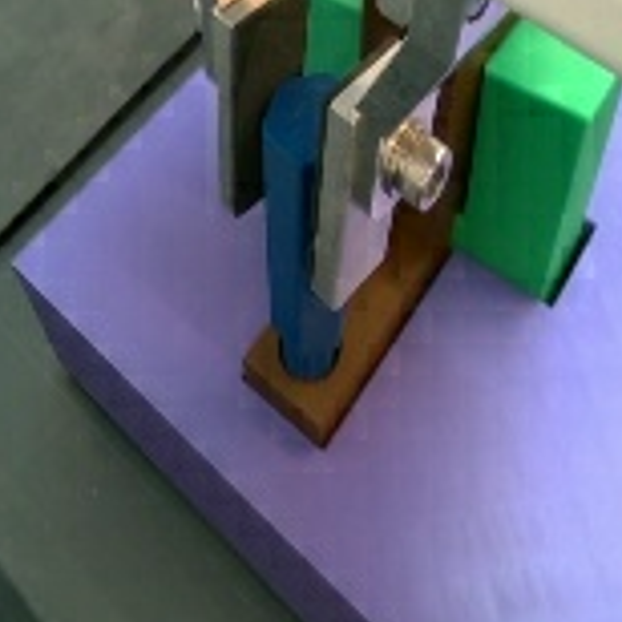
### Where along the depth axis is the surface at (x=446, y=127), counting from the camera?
18.3 cm.

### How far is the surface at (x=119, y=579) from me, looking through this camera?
22.7 cm.

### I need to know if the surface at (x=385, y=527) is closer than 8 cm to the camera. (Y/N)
N.

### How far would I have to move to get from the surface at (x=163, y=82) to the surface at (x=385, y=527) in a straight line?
26.2 cm.

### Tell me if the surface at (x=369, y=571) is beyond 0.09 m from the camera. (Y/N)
Y.

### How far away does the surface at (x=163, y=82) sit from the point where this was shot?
36.7 cm.

